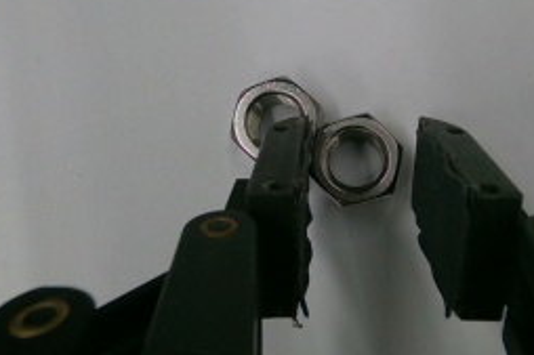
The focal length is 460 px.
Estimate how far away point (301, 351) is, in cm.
11.3
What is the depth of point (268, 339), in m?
0.114
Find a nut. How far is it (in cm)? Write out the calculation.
Pixel: (358, 129)
Edges: (346, 118), (366, 200)
Apparent span = √((366 − 346)² + (200 − 118)²) = 84 px
Real span ≈ 1.7 cm
Distance = focal length × real span ÷ apparent span = 460 × 1.7 ÷ 84 = 9.3 cm
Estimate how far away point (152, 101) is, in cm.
13.0
